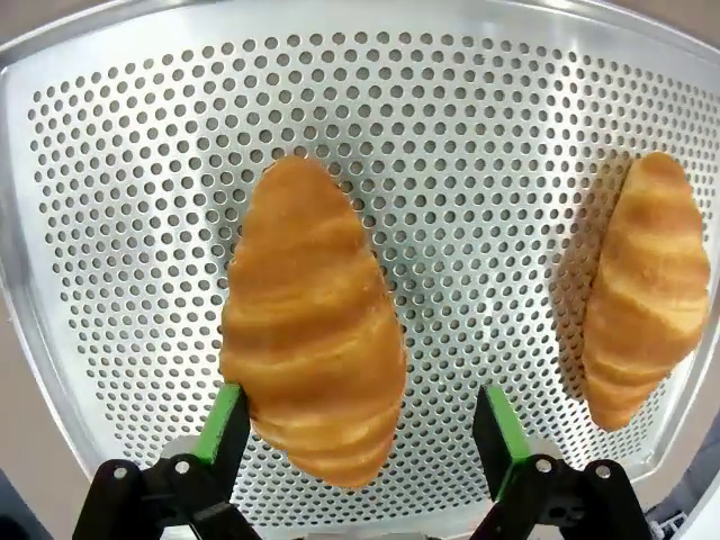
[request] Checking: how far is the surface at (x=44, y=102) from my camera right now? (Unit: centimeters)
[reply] Somewhere near 12.1 cm.
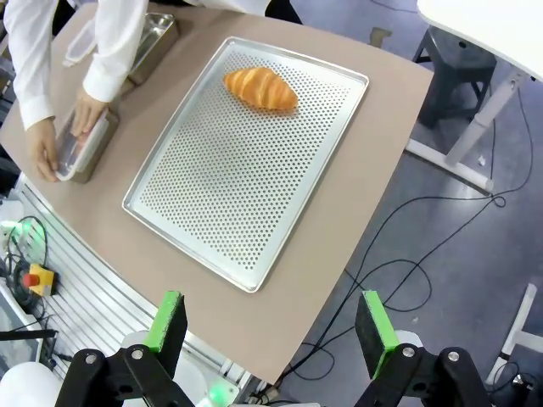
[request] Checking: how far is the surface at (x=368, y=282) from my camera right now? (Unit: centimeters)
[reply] Somewhere near 124.4 cm.
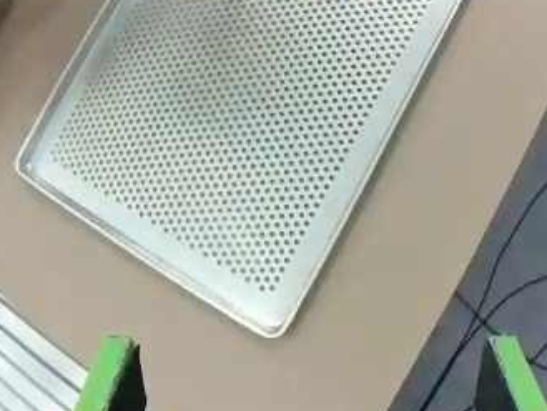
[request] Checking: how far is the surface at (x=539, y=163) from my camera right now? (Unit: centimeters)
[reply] Somewhere near 124.8 cm.
